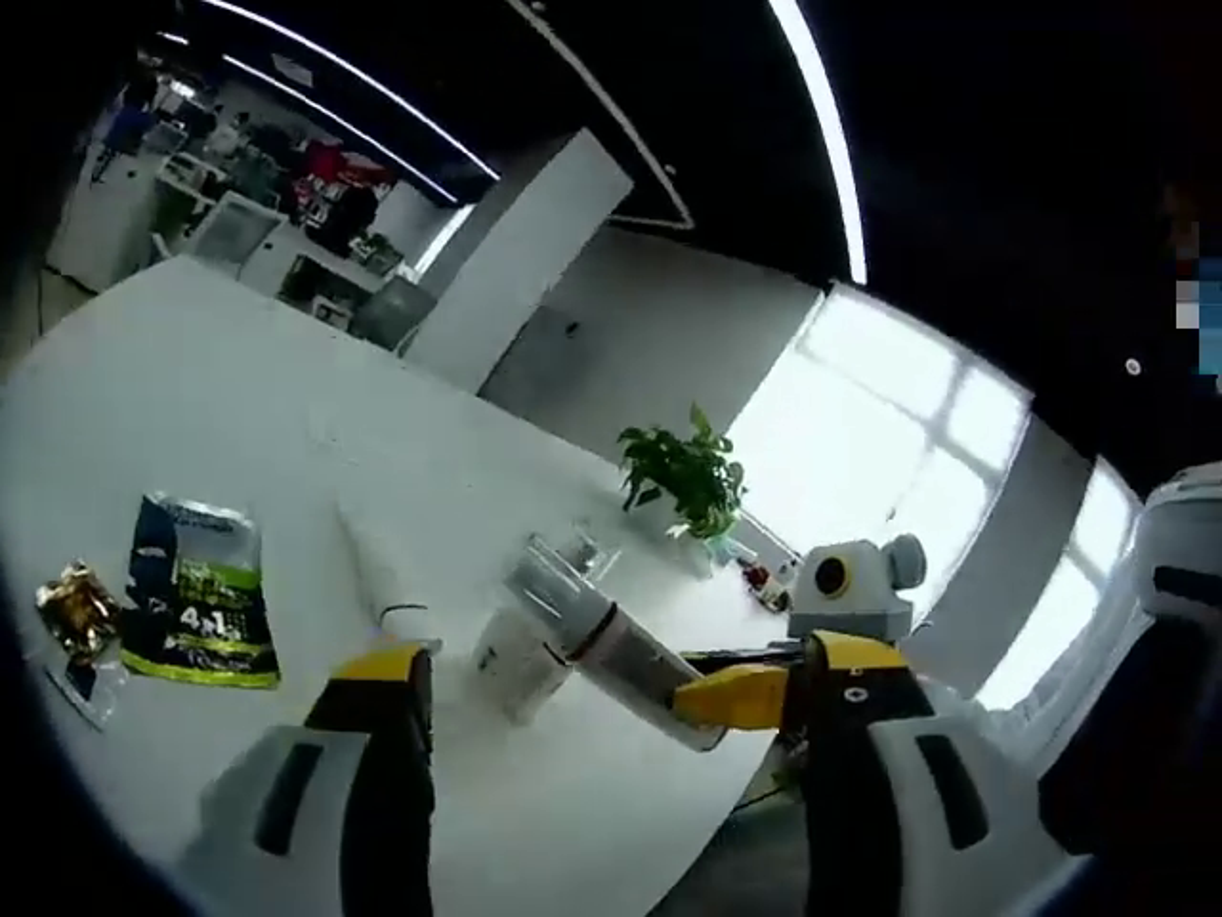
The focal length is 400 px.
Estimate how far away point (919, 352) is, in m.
2.093
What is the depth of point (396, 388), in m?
0.754
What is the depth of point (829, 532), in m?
2.168
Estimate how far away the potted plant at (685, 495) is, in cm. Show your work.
Real size ≈ 33.0 cm
Opposite edges: (661, 428), (702, 539)
Size in pixels = √((702 − 661)² + (539 − 428)²) = 118 px
Depth = focal length × real size ÷ size in pixels = 400 × 33.0 ÷ 118 = 111.9 cm
